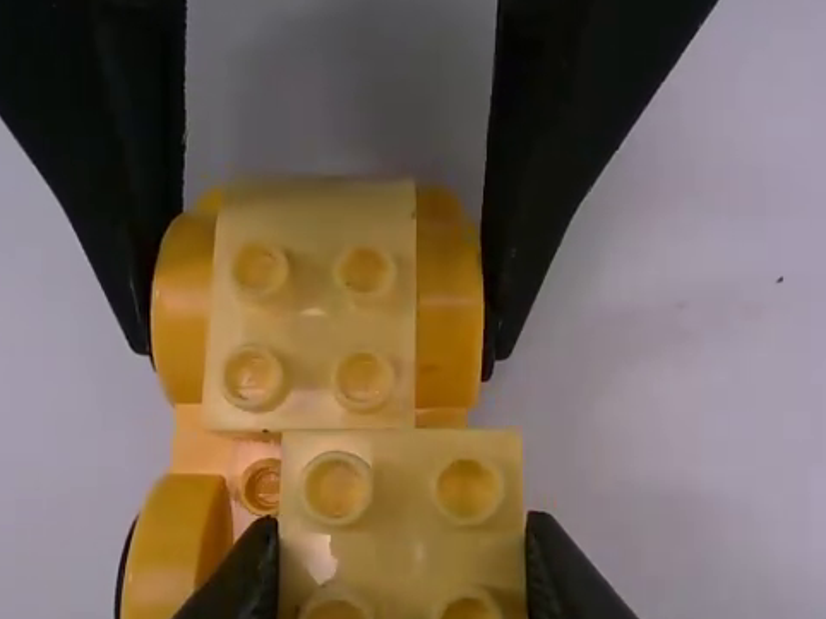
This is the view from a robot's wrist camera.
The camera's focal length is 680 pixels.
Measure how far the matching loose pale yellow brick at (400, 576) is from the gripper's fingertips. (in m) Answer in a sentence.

Measured from the fingertips, the matching loose pale yellow brick at (400, 576) is 0.013 metres away.

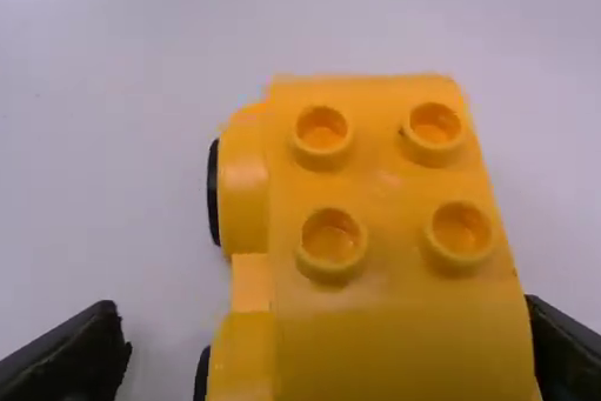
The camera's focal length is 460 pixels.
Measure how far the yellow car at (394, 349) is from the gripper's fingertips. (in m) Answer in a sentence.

Measured from the fingertips, the yellow car at (394, 349) is 0.031 metres away.

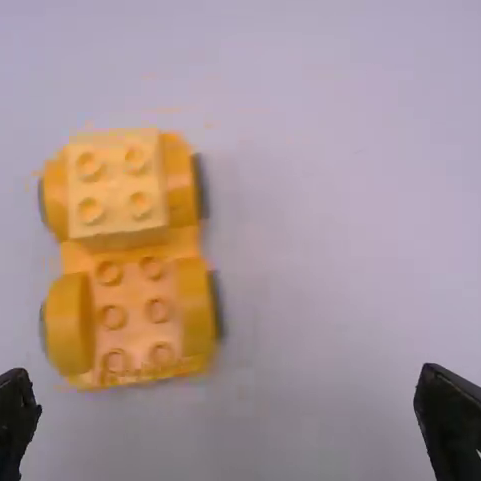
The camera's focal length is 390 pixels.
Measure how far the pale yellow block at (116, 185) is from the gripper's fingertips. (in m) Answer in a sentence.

Measured from the fingertips, the pale yellow block at (116, 185) is 0.077 metres away.

